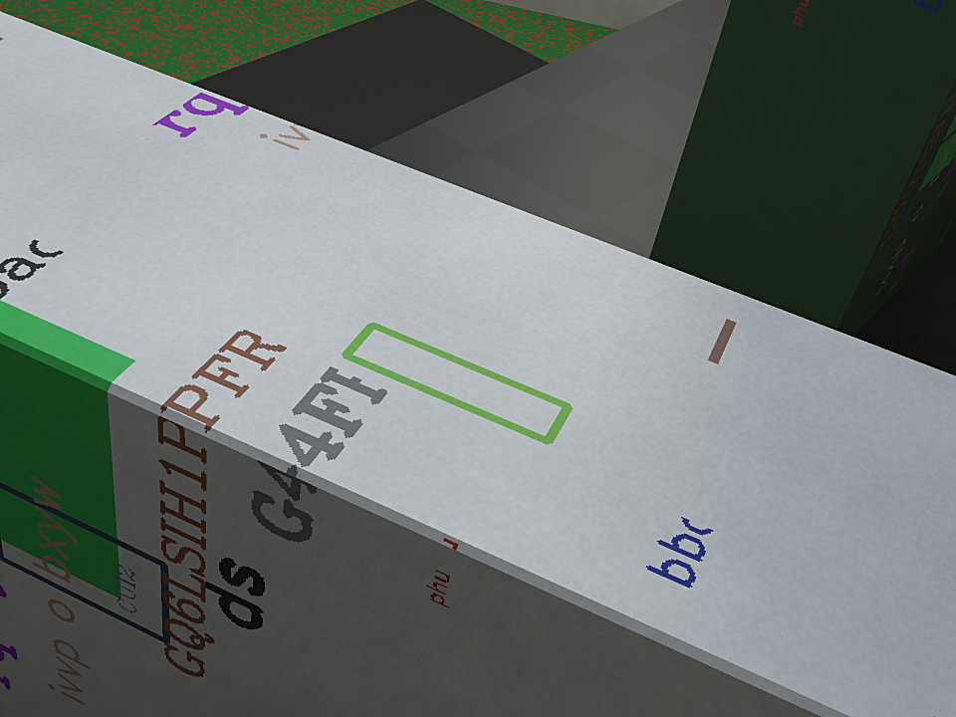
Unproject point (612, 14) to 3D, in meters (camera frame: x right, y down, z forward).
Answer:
(0.305, -0.778, 2.620)

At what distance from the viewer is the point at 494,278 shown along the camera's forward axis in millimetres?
152

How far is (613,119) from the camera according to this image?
0.39 metres

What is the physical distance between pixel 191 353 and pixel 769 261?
0.627 feet

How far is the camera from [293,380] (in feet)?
0.43

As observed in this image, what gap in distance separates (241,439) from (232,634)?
0.111ft

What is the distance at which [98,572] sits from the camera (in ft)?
0.49

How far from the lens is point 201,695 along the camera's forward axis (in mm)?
156

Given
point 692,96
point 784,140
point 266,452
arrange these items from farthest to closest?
point 692,96 → point 784,140 → point 266,452

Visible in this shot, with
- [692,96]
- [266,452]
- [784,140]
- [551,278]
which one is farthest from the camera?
[692,96]

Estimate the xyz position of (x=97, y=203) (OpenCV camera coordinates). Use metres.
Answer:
(-0.049, -0.020, 0.150)

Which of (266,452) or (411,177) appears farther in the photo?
(411,177)

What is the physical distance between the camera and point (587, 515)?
0.403 ft

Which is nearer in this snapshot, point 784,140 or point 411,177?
point 411,177

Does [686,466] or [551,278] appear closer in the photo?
[686,466]

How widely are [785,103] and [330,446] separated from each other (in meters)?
0.18

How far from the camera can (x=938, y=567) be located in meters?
0.12

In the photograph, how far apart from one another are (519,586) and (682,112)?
0.31 meters

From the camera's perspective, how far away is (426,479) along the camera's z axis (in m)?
0.12

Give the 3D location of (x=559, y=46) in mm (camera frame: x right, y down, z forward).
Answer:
(177, -681, 2527)

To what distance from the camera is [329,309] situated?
0.14m

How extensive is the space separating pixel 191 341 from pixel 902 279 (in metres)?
0.25
